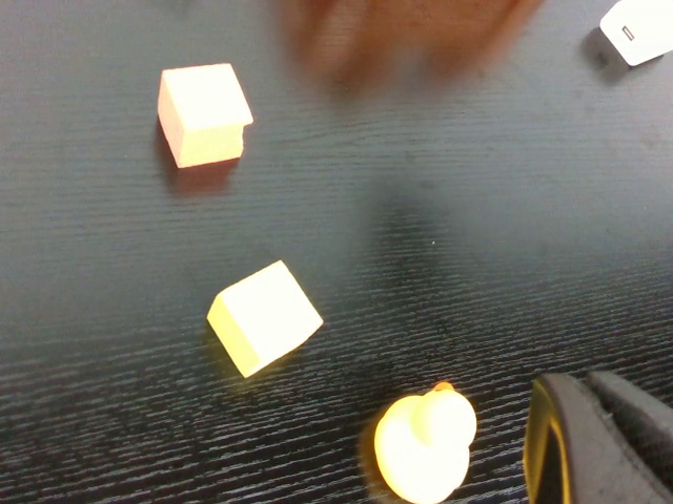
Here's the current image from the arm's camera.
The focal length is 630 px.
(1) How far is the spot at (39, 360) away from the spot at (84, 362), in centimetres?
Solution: 1.9 centimetres
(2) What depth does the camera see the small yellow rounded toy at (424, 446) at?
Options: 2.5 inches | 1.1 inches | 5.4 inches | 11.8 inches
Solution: 11.8 inches
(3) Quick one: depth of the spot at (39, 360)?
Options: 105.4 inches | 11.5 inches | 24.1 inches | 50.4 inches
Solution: 11.5 inches
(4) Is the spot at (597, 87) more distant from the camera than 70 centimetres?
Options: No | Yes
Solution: No
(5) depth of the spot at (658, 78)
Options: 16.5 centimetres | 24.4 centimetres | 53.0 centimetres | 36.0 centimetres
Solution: 53.0 centimetres
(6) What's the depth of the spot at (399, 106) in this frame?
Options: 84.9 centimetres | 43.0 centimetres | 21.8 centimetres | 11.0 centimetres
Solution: 43.0 centimetres
